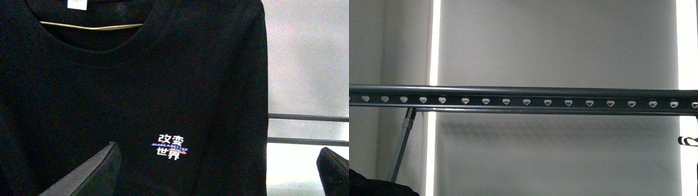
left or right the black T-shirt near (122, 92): left
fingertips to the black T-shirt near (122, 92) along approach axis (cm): 16.9
